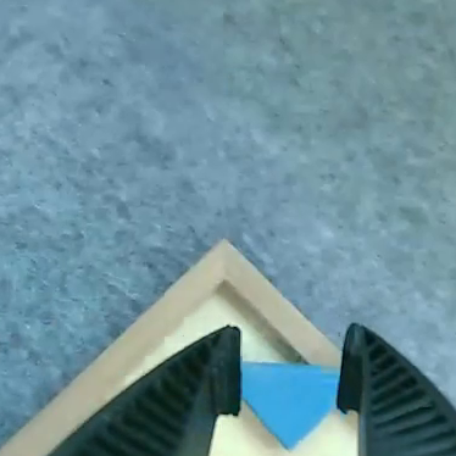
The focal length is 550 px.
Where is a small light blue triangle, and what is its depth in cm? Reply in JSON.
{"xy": [289, 401], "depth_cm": 16.4}
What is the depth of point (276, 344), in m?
0.178
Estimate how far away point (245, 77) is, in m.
0.208
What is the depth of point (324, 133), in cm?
20.6
